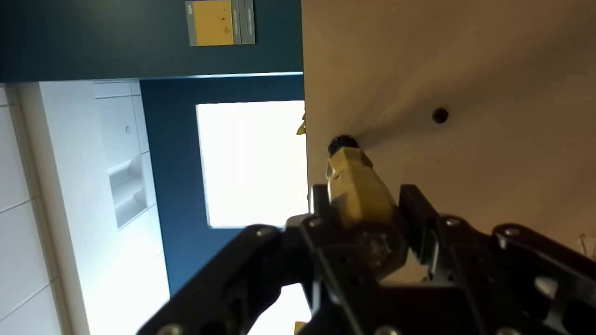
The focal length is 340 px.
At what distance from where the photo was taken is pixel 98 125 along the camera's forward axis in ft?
9.361

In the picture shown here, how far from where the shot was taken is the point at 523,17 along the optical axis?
270 mm

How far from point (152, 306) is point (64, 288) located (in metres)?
1.494

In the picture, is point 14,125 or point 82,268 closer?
point 14,125

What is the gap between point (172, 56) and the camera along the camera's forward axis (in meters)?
1.920

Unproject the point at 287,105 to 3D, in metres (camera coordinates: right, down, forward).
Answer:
(-0.125, -0.573, 3.141)

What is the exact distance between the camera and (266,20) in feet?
5.955

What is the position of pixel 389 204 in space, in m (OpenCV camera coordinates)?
(0.039, 0.016, 0.149)

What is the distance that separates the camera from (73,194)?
261.2 cm

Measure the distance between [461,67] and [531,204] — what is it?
143mm

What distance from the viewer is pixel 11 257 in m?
2.290

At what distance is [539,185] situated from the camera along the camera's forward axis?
30.7cm

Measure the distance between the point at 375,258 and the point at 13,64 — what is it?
8.689 ft

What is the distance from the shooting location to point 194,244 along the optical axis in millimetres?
4021

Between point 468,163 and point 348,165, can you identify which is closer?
point 348,165

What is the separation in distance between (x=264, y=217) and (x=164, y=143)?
1.342m

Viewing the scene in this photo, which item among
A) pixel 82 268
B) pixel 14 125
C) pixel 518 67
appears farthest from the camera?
pixel 82 268

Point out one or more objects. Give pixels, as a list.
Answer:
- black bushing [342, 144]
